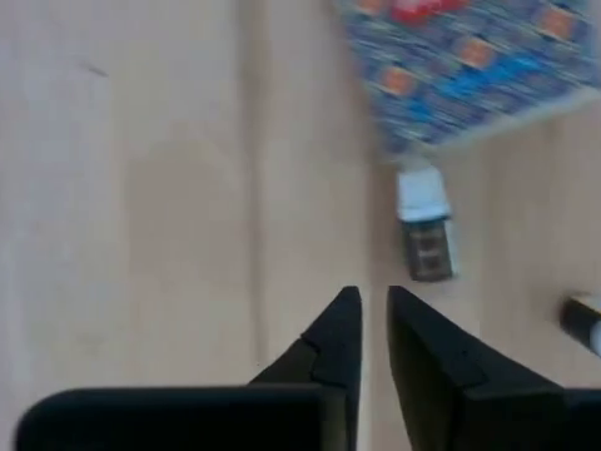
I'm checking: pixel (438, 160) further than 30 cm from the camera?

no

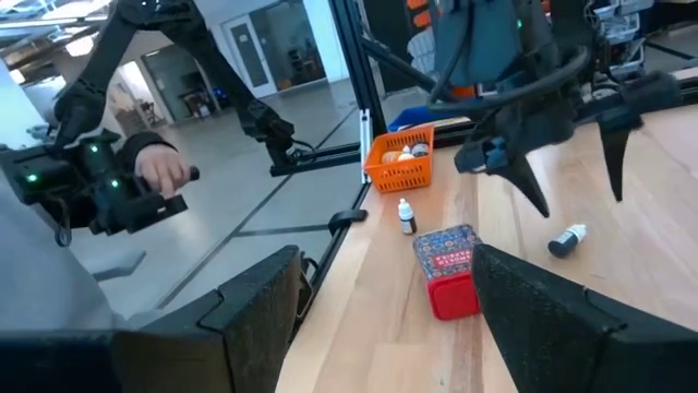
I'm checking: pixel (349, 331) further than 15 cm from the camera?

yes

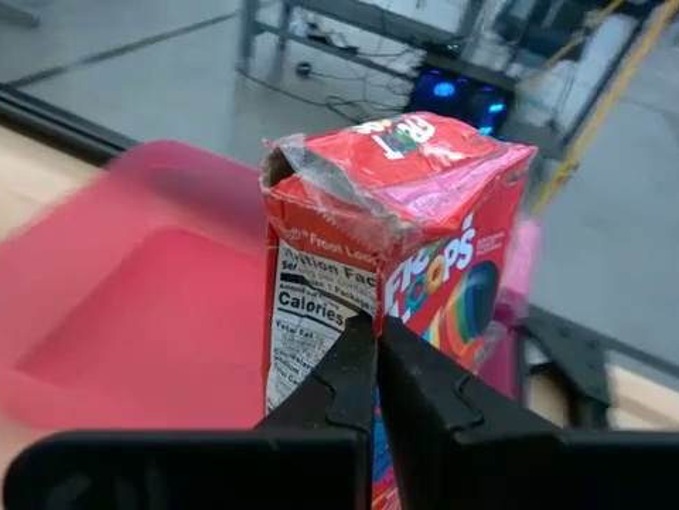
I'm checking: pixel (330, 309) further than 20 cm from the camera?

no

